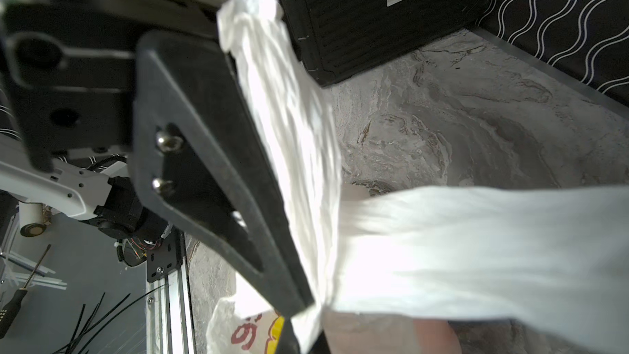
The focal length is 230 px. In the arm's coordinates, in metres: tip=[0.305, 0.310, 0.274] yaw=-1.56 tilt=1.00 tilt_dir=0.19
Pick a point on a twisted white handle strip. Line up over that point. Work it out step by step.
Twisted white handle strip: pixel (297, 125)
Spot straight below the gripper: (305, 316)
Offset right in the image: about 0.012 m (measured parallel to the ground, though from here the point appears left of the landing spot)
Offset up in the image: about 0.048 m
Image right, in the arm's axes = (cos(yaw), sin(yaw)) = (cos(-1.56), sin(-1.56)) = (0.011, -1.000)
Image up, in the arm's axes = (-sin(yaw), cos(yaw)) = (1.000, 0.011)
Move = offset right * image right + offset up * image up = 0.012 * (0.011, -1.000) + 0.048 * (1.000, 0.011) = (0.048, -0.011) m
Target = tip + move = (0.305, 0.310) + (0.048, -0.011) = (0.353, 0.299) m
Length of the move = sqrt(0.048^2 + (-0.011)^2) = 0.049 m
Lined up to begin with (within 0.02 m)? 0.049 >= 0.02, so no
